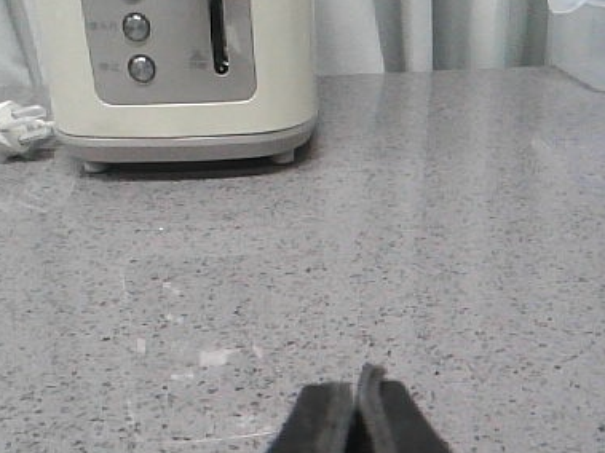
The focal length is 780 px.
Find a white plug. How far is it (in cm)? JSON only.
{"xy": [7, 126], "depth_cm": 45.3}
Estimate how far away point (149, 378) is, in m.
0.262
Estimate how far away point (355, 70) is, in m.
0.672
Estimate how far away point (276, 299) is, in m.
0.311
